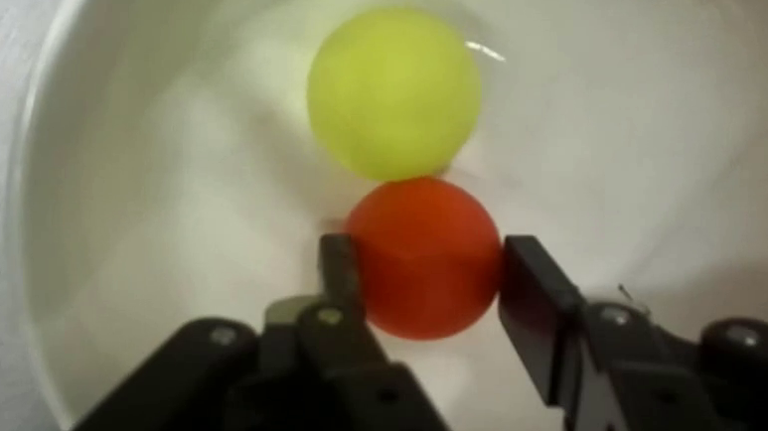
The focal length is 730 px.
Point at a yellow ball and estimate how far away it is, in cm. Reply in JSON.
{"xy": [394, 78], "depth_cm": 15.1}
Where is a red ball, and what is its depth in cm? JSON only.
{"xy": [421, 229], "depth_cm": 16.1}
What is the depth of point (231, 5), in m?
0.162
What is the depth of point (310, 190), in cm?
19.3
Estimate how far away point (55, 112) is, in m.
0.124
